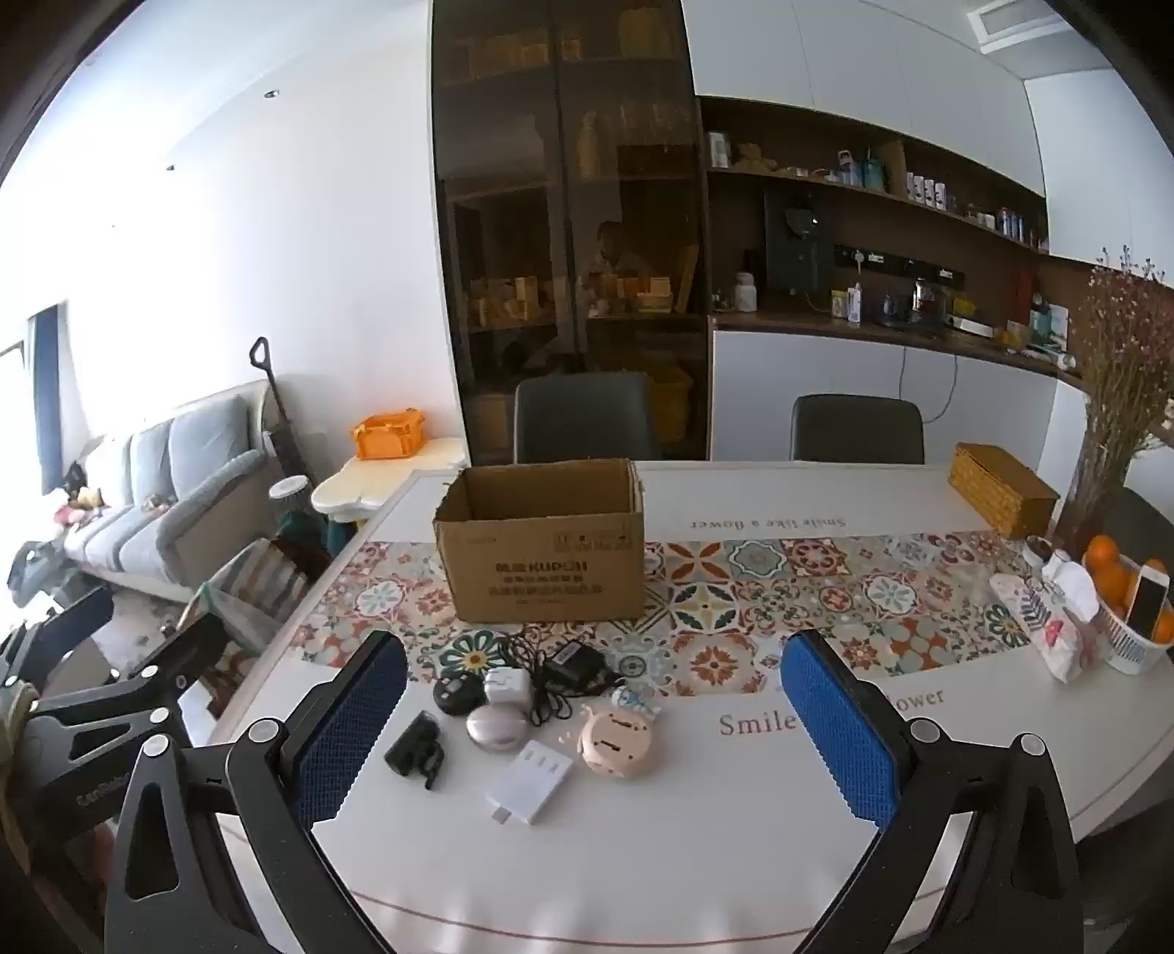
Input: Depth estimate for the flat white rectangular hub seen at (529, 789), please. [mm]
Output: Somewhere near 336 mm.
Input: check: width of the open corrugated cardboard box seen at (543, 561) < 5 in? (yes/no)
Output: no
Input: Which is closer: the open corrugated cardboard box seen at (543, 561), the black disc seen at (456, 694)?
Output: The black disc is the nearer one.
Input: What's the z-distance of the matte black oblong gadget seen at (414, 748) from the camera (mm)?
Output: Roughly 364 mm.
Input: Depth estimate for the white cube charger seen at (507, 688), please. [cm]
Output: Close to 40.9 cm.
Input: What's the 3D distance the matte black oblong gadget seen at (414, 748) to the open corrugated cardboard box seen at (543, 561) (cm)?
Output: Approximately 24.3 cm.
